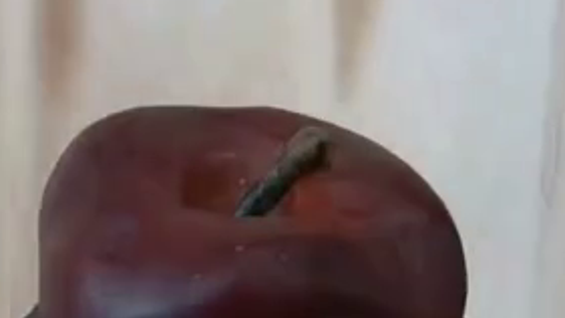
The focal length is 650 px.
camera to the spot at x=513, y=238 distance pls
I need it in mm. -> 238
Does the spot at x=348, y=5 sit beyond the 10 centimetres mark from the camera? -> yes
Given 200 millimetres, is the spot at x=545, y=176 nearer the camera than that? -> no
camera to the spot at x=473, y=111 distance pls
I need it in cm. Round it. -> 24
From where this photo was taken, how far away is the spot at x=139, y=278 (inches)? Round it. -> 3
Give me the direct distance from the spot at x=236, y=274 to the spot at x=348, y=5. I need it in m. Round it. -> 0.17
